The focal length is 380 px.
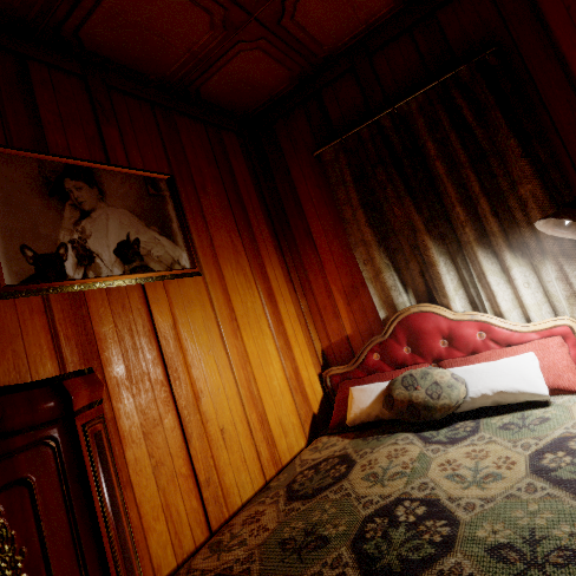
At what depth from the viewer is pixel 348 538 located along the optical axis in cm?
131

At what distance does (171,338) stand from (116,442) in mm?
514

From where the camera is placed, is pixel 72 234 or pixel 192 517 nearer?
pixel 72 234

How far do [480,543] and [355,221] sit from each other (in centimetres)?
191

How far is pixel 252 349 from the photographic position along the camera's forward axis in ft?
7.68

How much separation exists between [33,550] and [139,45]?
221 cm

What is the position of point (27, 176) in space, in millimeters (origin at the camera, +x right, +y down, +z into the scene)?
(-1083, -467, 1515)

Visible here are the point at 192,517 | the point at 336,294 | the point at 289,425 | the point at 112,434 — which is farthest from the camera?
the point at 336,294

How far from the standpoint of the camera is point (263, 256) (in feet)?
9.01

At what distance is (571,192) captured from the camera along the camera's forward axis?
2.07 m

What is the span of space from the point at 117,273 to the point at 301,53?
1909 mm

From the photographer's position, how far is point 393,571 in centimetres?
110

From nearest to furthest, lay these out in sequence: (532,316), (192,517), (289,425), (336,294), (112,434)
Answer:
(112,434) → (192,517) → (532,316) → (289,425) → (336,294)

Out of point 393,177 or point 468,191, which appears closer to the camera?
point 468,191

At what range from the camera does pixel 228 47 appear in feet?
7.16

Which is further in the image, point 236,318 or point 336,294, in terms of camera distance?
point 336,294

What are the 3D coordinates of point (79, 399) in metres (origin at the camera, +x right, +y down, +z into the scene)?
(-0.52, 0.28, 0.96)

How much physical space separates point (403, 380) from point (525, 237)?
3.50 ft

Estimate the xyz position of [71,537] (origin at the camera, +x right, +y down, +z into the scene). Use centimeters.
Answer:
(-48, 55, 88)

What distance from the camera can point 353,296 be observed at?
2818 millimetres

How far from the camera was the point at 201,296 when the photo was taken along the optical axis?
213 cm

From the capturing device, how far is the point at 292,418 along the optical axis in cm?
246

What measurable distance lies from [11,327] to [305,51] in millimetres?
2342
